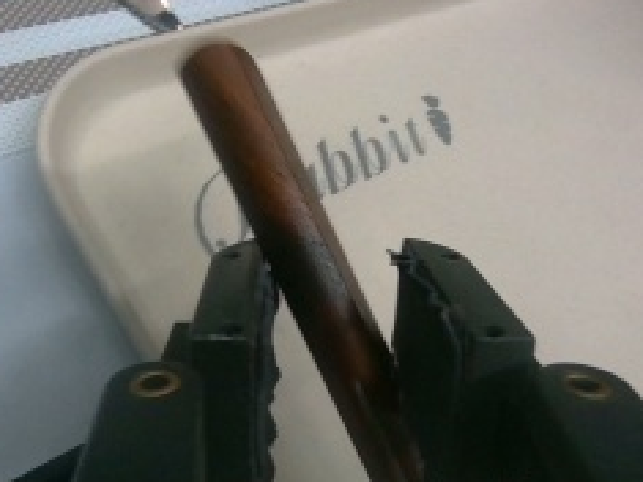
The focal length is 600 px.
Q1. Please tell me whether the spot at pixel <463, 382> or the spot at pixel <80, 141> is farther from the camera.
A1. spot at pixel <80, 141>

Q2. Please tell me whether the spot at pixel <162, 56> or the spot at pixel <58, 138> is farther from the camera.
A2. spot at pixel <162, 56>

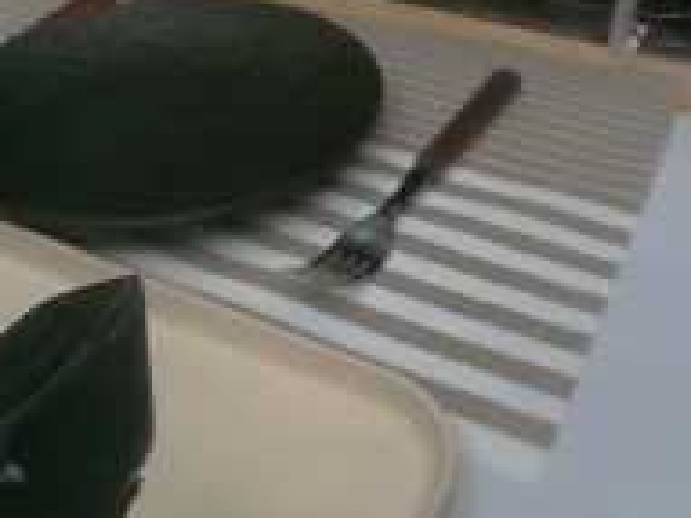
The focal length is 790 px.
Q3. Please tell me whether the spot at pixel <236, 248> or the spot at pixel <150, 106> is farther from the camera.
A3. spot at pixel <150, 106>

Q4. Please tell me whether the spot at pixel <240, 302> or the spot at pixel <88, 385> is farther from the camera.
A4. spot at pixel <240, 302>

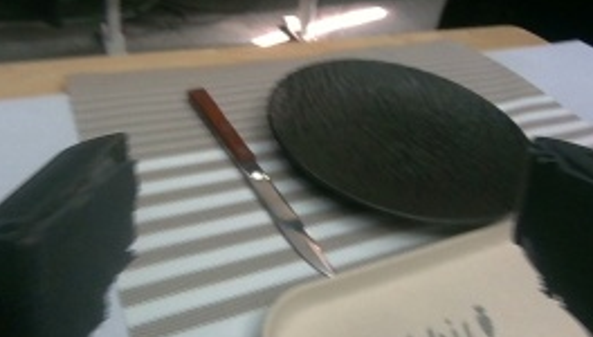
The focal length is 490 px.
Q5. Please tell me whether the spot at pixel <304, 28> or the spot at pixel <587, 16> is farther from the camera.
A5. spot at pixel <304, 28>

Q6. Please tell me whether the spot at pixel <290, 48> or the spot at pixel <147, 39> is farther from the camera.
A6. spot at pixel <147, 39>

